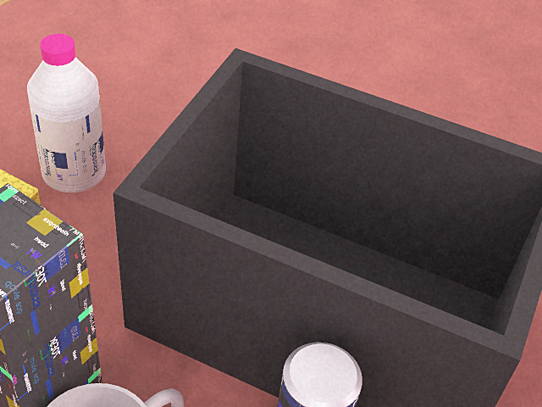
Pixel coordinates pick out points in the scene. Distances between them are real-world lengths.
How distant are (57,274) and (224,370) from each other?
22.8 cm

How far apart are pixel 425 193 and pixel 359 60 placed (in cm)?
32.7

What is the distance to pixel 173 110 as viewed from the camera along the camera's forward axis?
928mm

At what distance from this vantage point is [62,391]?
0.601m

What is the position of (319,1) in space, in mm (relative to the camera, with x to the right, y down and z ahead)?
(63, -263, 1095)

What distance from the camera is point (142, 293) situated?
0.680 meters

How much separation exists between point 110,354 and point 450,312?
30.5 cm

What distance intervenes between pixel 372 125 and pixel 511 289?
0.175 m

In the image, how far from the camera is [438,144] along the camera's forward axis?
2.268 ft

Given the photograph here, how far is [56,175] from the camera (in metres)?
0.817

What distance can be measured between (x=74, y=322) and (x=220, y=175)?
0.834ft

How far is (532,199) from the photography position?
0.688 meters

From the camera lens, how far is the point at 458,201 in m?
0.722

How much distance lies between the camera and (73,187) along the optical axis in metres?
0.828

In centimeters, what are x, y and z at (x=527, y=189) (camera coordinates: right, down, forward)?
(20.6, -1.1, 68.3)

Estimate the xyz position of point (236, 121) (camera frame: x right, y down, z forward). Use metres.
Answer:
(-0.031, -0.075, 0.767)

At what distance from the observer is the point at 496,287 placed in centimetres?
77.1
